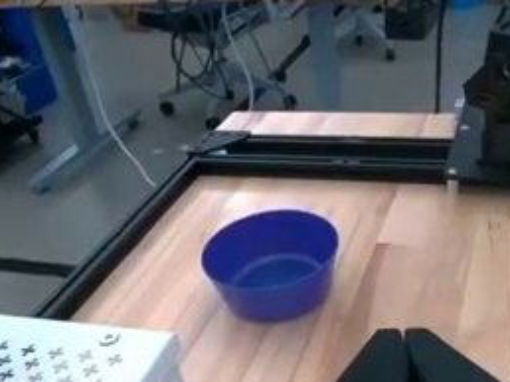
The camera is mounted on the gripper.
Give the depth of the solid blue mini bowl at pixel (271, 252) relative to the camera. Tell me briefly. Measured from the camera, the solid blue mini bowl at pixel (271, 252) is 612 mm away.
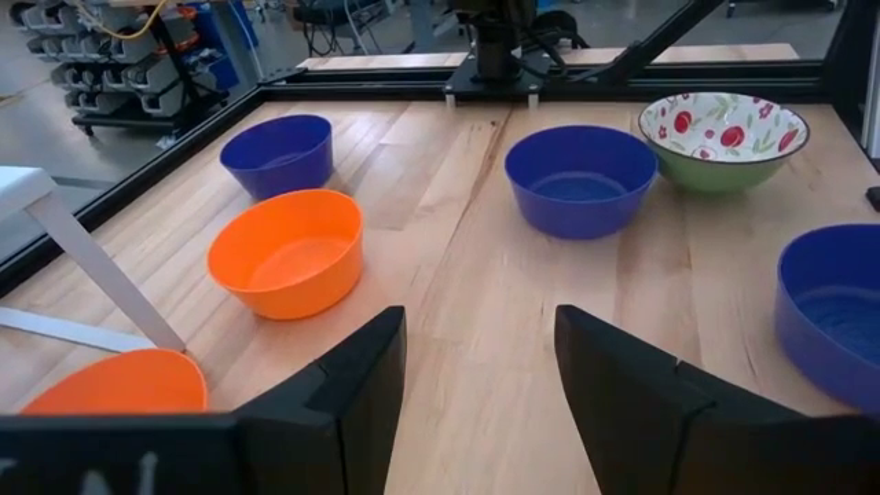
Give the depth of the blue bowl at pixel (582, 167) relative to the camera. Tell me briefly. Measured from the camera, the blue bowl at pixel (582, 167) is 424 mm away.
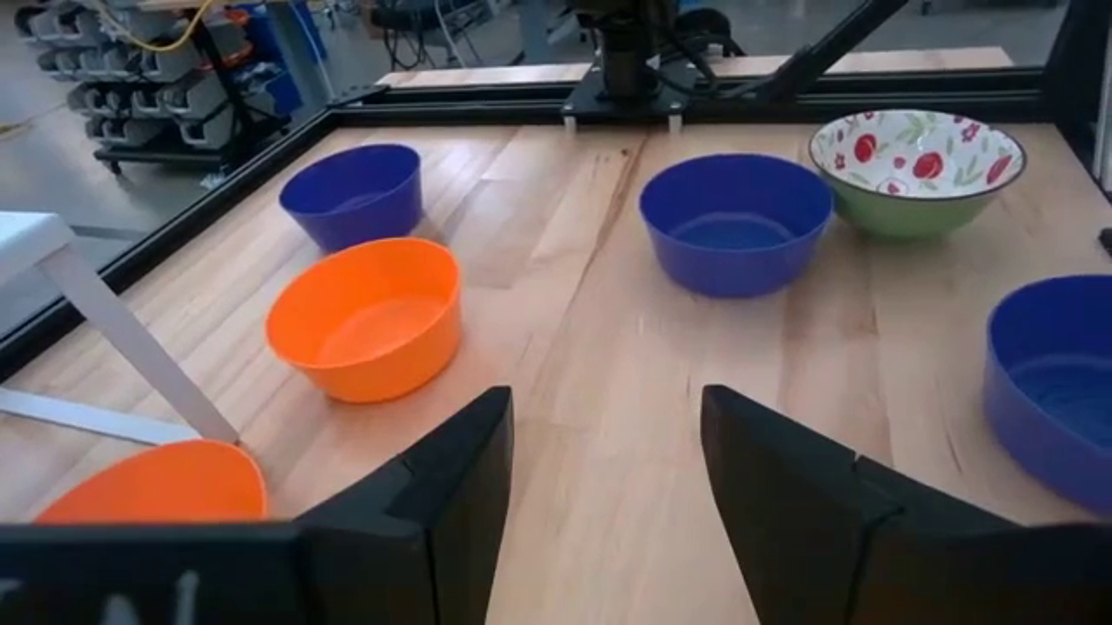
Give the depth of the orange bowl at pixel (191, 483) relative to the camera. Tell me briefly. Measured from the camera, the orange bowl at pixel (191, 483) is 278 mm away.
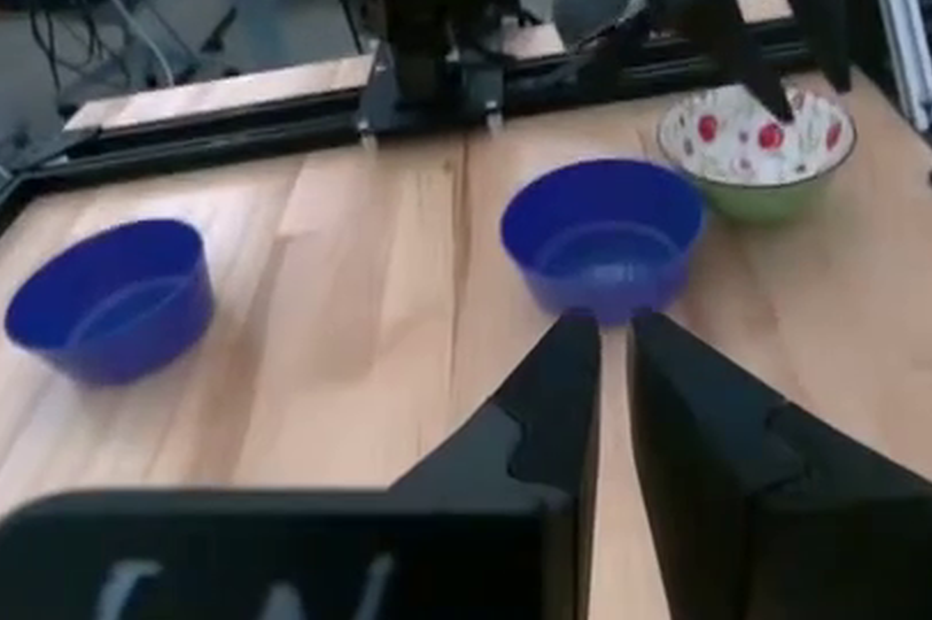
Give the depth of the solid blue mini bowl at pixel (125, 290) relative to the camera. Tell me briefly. Measured from the camera, the solid blue mini bowl at pixel (125, 290) is 511 mm away.
